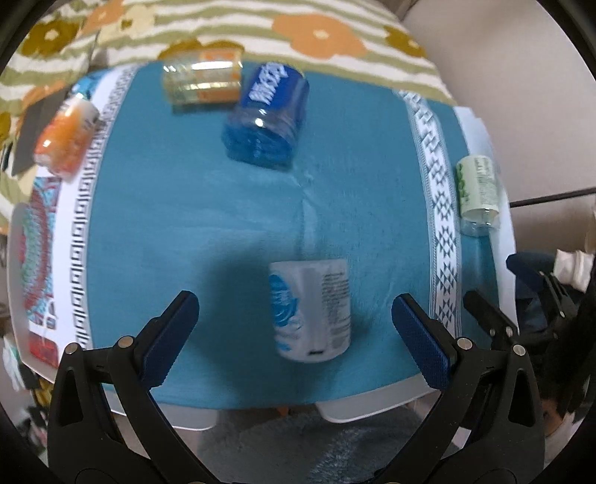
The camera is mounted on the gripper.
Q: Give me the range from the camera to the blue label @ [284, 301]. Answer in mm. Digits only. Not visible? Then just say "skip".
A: 155
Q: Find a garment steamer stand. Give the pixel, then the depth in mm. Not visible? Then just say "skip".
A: skip
